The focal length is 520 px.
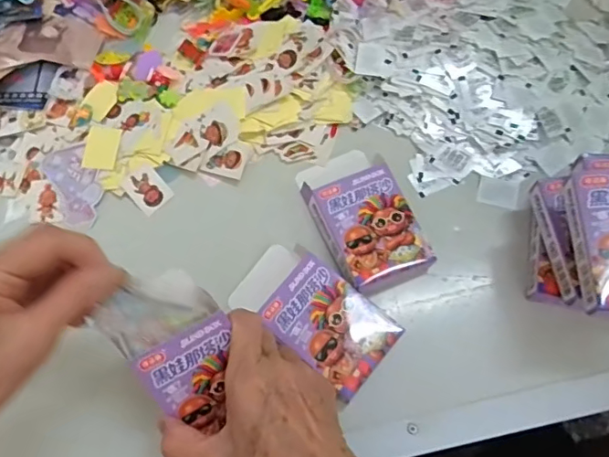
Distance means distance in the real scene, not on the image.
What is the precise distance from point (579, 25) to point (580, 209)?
23.5 centimetres

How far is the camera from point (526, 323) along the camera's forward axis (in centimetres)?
40.7

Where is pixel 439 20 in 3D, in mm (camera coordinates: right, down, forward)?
(120, -185, 472)

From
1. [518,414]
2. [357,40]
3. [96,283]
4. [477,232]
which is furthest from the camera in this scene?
[357,40]

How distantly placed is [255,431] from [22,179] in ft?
1.049

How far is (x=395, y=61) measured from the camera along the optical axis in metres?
0.463

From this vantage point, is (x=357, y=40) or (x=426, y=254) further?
(x=357, y=40)

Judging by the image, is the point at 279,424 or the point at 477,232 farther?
the point at 477,232

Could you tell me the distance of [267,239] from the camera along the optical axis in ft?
1.468

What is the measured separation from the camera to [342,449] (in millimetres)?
295

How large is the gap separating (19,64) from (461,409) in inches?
18.72

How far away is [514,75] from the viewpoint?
0.446m

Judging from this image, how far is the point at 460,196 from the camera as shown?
17.32 inches

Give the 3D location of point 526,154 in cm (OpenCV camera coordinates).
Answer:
(18.3, -6.1, 44.5)

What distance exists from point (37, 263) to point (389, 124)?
31.6 centimetres

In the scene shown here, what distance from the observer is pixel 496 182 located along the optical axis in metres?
0.442

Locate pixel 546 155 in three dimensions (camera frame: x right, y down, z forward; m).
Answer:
(0.200, -0.060, 0.446)

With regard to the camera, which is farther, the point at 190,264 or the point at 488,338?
the point at 190,264

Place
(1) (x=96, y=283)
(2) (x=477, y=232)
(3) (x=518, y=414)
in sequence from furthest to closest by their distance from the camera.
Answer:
1. (2) (x=477, y=232)
2. (3) (x=518, y=414)
3. (1) (x=96, y=283)

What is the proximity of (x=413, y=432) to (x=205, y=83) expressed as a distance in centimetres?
33.9

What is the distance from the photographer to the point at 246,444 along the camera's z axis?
0.940 feet

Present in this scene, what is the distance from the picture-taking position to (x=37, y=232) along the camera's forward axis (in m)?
0.258
